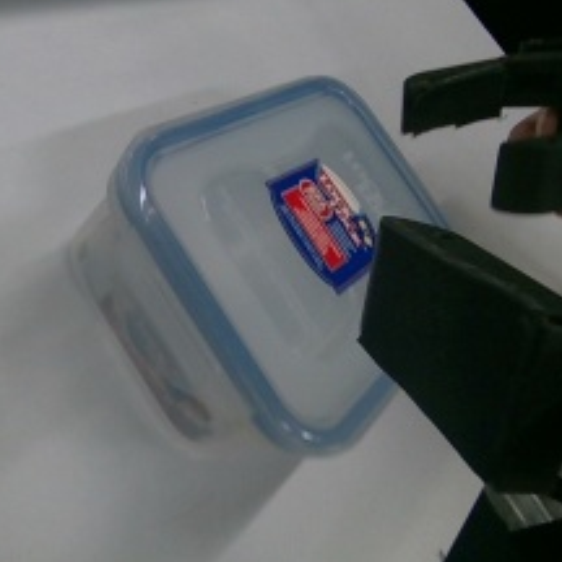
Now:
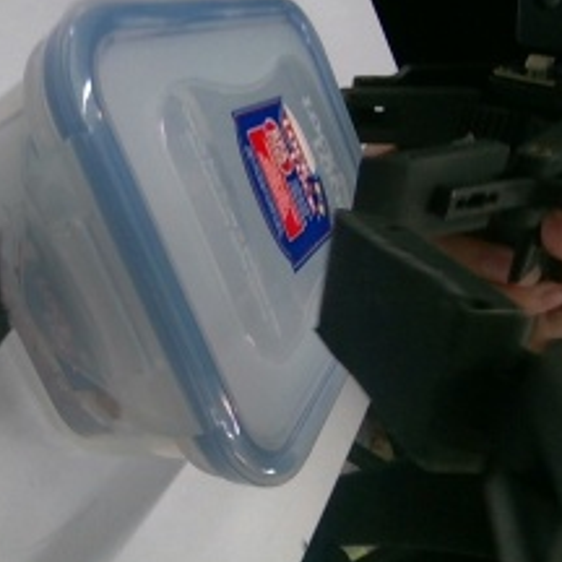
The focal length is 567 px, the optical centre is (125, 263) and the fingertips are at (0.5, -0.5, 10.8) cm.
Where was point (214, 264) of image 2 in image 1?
[255, 295]
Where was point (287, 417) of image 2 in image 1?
[337, 405]
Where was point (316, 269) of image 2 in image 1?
[359, 288]
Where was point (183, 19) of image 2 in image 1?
[218, 125]
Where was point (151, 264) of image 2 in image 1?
[200, 301]
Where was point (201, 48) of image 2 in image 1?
[236, 141]
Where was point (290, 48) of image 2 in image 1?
[328, 115]
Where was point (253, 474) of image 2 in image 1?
[305, 445]
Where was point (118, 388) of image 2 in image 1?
[200, 394]
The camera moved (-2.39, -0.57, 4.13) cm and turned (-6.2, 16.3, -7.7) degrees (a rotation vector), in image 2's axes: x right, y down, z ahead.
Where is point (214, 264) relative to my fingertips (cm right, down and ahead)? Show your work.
Match in image 1: (255, 295)
Lens distortion: small
Corrected for the turn = (255, 295) rotated by (6.2, -16.3, 7.7) degrees = (91, 239)
Parallax in x = 91 - 214 = -123 px
Pixels from centre = 91 - 125 = -34 px
Depth = (focal length * move right - pixels from centre * move ahead) / parallax = (567 * (-2.39) - (-34) * 4.13) / (-123) = (-1355.13 - (-140.42)) / (-123) = -1214.71 / (-123) = 9.9 cm
Right of the camera = (x - centre x) * depth / focal length = (214 - 125) * 9.9 / 567 = 1.6 cm
Down from the camera = (y - centre y) * depth / focal length = (264 - 263) * 9.9 / 567 = 0.0 cm
Offset = (right, down, depth) - fingertips = (1.6, 0.0, 9.9) - (0.5, -0.5, 10.8) = (1.1, 0.5, -0.9) cm
Between the fingers? yes
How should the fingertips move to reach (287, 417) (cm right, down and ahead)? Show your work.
Match in image 1: (337, 405)
Lens distortion: small
Corrected for the turn = (337, 405) rotated by (6.2, -16.3, 7.7) degrees = (149, 349)
Parallax in x = 149 - 287 = -138 px
Pixels from centre = 149 - 125 = 24 px
Depth = (focal length * move right - pixels from centre * move ahead) / parallax = (567 * (-2.39) - 24 * 4.13) / (-138) = (-1355.13 - 99.12) / (-138) = -1454.25 / (-138) = 10.5 cm
Right of the camera = (x - centre x) * depth / focal length = (287 - 125) * 10.5 / 567 = 3.0 cm
Down from the camera = (y - centre y) * depth / focal length = (417 - 263) * 10.5 / 567 = 2.9 cm
Offset = (right, down, depth) - fingertips = (3.0, 2.9, 10.5) - (0.5, -0.5, 10.8) = (2.5, 3.4, -0.3) cm
Between the fingers? no
